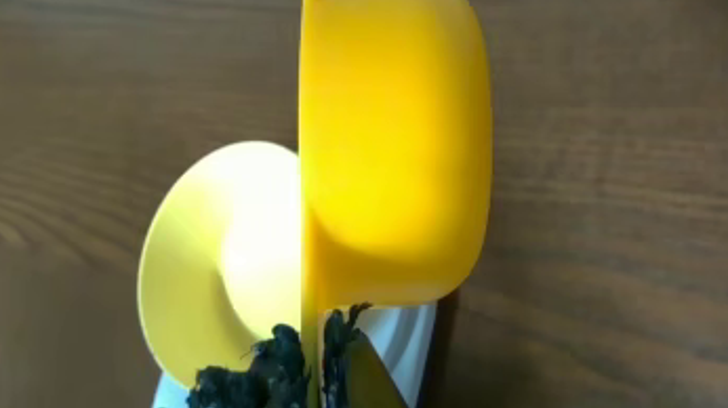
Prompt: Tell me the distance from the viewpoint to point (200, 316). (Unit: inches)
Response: 13.7

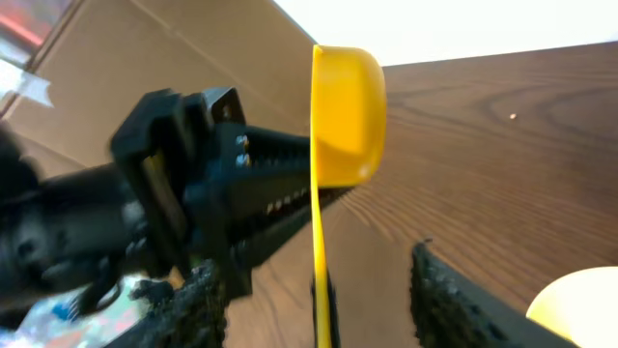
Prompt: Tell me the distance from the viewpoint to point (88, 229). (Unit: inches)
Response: 5.1

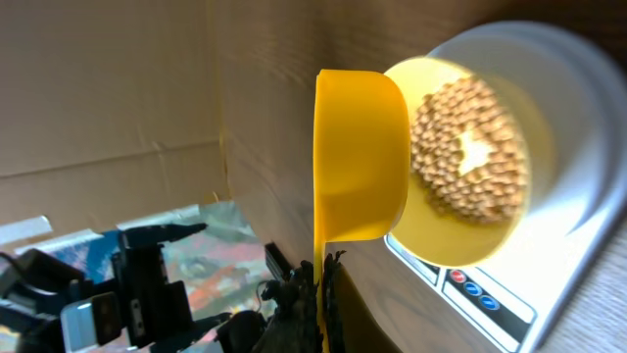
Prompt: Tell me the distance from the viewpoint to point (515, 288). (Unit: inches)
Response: 8.3

